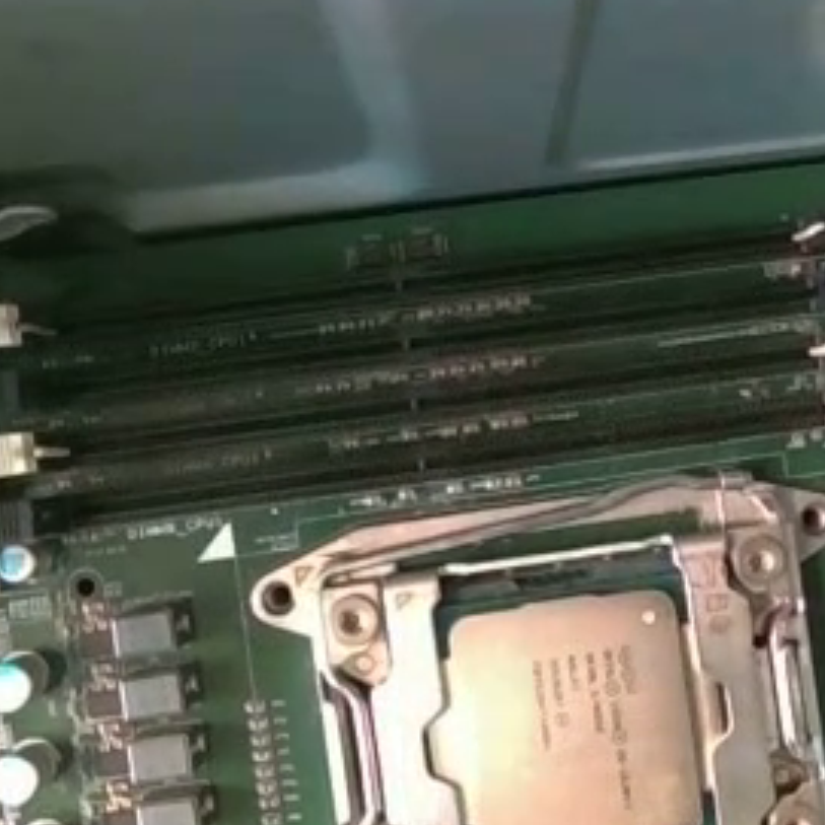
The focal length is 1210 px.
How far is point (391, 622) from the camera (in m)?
0.201
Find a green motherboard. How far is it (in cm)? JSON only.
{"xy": [211, 616], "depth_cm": 20.5}
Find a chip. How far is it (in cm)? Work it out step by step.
Position in the image: (564, 738)
Opposite edges: (432, 749), (688, 712)
Span in pixels = sqrt((688 - 432)^2 + (749 - 712)^2) = 259 px
Actual span ≈ 4.3 cm
Distance from the camera = focal length * actual span / span in pixels = 1210 * 4.3 / 259 = 20.1 cm
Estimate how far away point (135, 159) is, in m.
0.178
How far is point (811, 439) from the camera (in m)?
0.214
